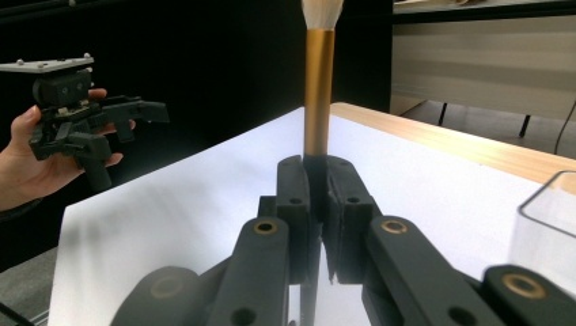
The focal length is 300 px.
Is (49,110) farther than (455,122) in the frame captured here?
No

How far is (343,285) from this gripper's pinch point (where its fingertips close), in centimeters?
18.9

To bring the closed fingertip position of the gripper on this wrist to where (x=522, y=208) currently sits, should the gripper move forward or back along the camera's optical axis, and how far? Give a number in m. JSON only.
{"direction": "forward", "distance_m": 0.060}

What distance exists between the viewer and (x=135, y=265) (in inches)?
13.44

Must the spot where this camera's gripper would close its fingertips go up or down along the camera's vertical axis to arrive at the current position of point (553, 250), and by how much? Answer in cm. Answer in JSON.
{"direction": "down", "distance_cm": 4.2}

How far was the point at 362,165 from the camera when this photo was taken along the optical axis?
0.426 m

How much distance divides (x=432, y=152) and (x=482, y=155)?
7.4cm

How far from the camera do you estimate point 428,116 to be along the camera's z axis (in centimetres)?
193.5

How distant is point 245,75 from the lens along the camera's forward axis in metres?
1.123

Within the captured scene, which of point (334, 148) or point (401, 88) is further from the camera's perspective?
point (401, 88)

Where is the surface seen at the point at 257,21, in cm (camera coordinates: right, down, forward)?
(-11.2, -52.6, 109.5)

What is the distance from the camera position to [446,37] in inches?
54.90

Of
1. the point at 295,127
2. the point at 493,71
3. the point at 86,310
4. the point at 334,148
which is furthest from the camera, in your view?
the point at 493,71

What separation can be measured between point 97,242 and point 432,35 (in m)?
1.602

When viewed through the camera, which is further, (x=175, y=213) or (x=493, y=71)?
(x=493, y=71)

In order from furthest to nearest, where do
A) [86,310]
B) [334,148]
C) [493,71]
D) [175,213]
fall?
[493,71]
[334,148]
[175,213]
[86,310]

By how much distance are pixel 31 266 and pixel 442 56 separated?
91.16 inches

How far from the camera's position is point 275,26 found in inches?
44.65

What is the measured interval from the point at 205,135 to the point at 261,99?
26.2 cm

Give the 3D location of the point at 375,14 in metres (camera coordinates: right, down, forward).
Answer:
(0.382, -0.642, 1.272)

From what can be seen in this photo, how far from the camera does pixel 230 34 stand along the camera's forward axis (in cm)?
105.9

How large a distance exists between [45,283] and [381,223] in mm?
1842

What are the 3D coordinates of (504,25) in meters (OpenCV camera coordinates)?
(0.883, -0.558, 1.191)

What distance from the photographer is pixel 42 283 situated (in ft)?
4.537

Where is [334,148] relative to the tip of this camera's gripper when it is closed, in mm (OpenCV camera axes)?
(69, -29, 370)

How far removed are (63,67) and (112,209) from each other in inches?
9.20

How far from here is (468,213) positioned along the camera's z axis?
0.307m
